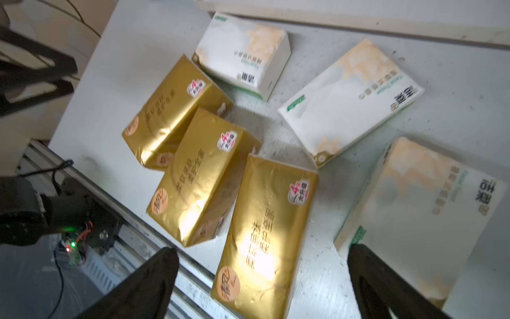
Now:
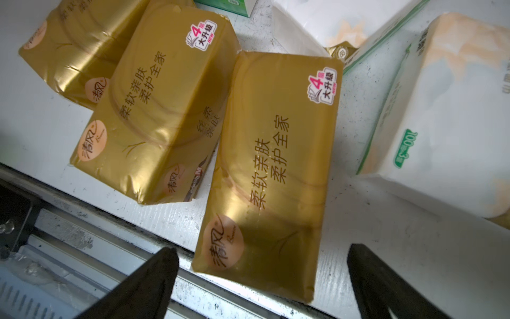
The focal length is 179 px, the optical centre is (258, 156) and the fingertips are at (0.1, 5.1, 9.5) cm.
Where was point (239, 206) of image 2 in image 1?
[239, 263]
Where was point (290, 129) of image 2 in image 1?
[274, 219]
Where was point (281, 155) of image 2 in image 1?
[267, 235]
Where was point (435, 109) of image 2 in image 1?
[382, 215]
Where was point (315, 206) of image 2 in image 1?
[286, 273]
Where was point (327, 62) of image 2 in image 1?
[304, 174]
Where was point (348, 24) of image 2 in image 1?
[327, 139]
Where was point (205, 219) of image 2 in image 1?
[220, 265]
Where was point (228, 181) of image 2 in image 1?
[235, 245]
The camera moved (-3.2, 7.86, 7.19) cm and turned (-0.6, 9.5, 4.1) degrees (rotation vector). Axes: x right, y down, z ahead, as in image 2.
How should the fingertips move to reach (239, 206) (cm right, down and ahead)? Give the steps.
Same point in image 1: (239, 263)
Lens distortion: small, but non-square pixels can throw off triangulation
Depth ≈ 11.6 cm
Right of the camera ≈ -1.3 cm
Down from the camera ≈ 3.0 cm
From the fingertips = (right, down, depth) - fingertips = (-1.3, 3.0, 11.6) - (0.1, 5.1, 9.5) = (-1.4, -2.1, 2.1) cm
Between the fingers? no
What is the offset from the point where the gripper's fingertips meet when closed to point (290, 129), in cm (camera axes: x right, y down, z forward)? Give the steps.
Same point in image 1: (274, 219)
Lens distortion: small, but non-square pixels can throw off triangulation
Depth ≈ 12.2 cm
Right of the camera = (x - centre x) * depth / focal length = (290 - 258) * 12.2 / 179 = 2.2 cm
Down from the camera = (y - centre y) * depth / focal length = (129 - 156) * 12.2 / 179 = -1.8 cm
From the fingertips = (right, down, depth) - fingertips = (2.2, -1.8, 12.2) - (0.1, 5.1, 9.5) = (2.1, -6.9, 2.7) cm
Between the fingers? no
